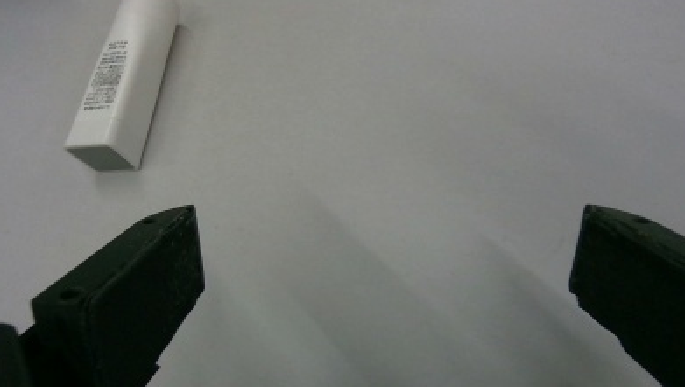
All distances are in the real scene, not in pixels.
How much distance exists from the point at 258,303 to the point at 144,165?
77 mm

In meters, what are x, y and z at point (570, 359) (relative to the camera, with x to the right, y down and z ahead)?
(0.064, 0.047, 0.105)

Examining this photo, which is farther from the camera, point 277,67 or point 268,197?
point 277,67

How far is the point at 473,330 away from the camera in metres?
0.112

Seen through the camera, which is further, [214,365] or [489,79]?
[489,79]

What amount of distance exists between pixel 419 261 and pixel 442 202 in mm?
23

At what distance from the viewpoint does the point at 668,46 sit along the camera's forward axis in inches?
5.94

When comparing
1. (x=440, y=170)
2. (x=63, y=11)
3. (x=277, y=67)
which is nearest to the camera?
(x=440, y=170)

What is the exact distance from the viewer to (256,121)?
0.158m

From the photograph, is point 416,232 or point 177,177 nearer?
point 416,232

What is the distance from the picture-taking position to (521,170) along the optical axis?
0.439 feet

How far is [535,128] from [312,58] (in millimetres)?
98

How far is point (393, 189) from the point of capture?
136 mm

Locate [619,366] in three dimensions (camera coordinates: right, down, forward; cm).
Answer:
(7.6, 4.8, 10.3)

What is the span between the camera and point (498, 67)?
156mm

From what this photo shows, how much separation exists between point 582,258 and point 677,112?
0.100m

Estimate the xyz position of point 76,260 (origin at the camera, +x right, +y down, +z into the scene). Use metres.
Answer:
(-0.096, 0.024, 0.139)

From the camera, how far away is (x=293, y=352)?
0.115m

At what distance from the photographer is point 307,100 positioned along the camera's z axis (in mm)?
160

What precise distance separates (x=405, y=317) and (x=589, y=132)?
9.6cm

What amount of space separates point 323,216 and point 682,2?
18.0 cm

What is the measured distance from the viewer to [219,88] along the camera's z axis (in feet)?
0.556

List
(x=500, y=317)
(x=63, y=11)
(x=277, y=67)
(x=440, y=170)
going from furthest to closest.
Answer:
1. (x=63, y=11)
2. (x=277, y=67)
3. (x=440, y=170)
4. (x=500, y=317)
